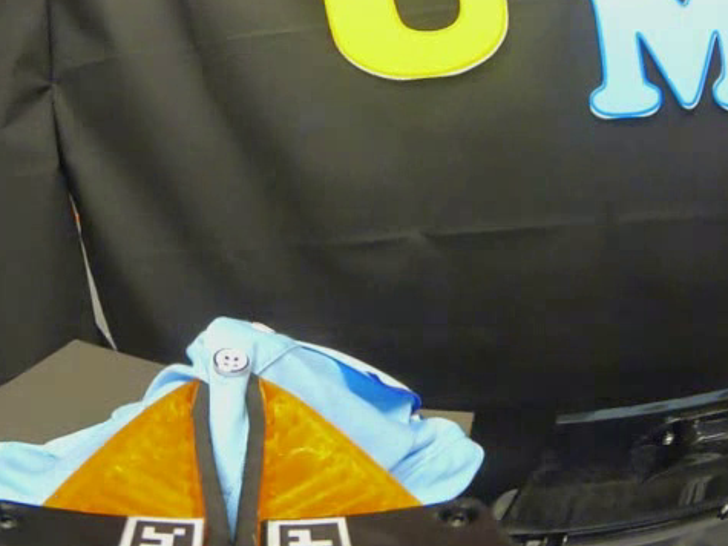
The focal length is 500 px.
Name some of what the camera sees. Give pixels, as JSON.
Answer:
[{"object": "washing machine", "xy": [655, 502]}, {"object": "white button", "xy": [232, 361]}]

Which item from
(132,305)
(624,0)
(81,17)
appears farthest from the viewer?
(132,305)

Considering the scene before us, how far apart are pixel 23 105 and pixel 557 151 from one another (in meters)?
0.885

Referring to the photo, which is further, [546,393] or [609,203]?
[546,393]

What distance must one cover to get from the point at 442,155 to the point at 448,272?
22.0 centimetres

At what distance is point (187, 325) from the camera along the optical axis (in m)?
0.905

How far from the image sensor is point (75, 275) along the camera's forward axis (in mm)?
805

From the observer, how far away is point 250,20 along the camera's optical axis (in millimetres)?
696

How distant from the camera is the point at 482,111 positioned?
0.721m

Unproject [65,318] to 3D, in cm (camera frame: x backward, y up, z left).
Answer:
(-79.2, -11.5, 52.7)

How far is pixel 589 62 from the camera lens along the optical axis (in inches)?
25.48

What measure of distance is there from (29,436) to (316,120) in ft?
2.145

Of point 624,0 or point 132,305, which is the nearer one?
point 624,0

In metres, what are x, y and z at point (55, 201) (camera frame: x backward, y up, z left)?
(-0.747, 0.128, 0.531)

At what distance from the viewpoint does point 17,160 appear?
668 millimetres

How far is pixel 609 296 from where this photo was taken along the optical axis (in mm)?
793

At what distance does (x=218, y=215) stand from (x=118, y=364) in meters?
0.482

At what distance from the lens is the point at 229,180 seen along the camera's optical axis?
31.99 inches
